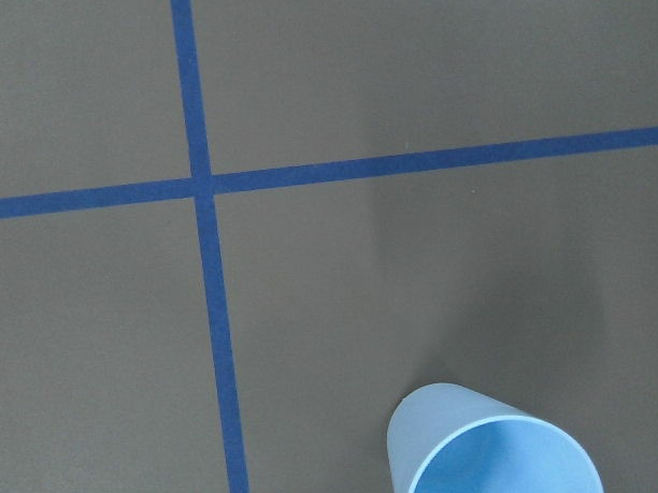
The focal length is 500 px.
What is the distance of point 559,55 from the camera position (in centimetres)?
27.4

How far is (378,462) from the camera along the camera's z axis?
10.55 inches

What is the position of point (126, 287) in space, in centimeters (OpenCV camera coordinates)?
(-10.4, 2.1, 25.5)

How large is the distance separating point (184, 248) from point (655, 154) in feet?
0.865

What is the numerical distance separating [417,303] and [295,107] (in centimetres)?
12.3

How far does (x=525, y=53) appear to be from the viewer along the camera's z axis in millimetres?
272

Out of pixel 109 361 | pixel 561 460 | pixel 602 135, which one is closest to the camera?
pixel 561 460

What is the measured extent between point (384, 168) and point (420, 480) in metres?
0.168

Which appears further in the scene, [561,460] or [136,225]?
[136,225]

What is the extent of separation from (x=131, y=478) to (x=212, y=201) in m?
0.150

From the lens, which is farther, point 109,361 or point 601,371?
point 601,371

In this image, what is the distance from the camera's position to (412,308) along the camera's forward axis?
26.8 centimetres

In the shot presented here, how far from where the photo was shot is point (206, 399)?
0.852 ft

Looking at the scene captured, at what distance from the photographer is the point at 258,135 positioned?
260 mm

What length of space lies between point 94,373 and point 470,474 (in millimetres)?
203

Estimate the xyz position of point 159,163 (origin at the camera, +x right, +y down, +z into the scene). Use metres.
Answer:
(-0.087, -0.043, 0.256)

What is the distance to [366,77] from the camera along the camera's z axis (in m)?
0.265

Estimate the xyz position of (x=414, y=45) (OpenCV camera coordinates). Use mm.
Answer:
(46, -107, 267)

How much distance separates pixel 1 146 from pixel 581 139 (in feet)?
0.999

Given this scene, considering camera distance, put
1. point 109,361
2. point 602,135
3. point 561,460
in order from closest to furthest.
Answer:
point 561,460 → point 109,361 → point 602,135

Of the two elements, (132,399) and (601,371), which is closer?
(132,399)

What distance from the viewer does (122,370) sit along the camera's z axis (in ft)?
0.839

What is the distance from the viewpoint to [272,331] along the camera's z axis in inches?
10.32
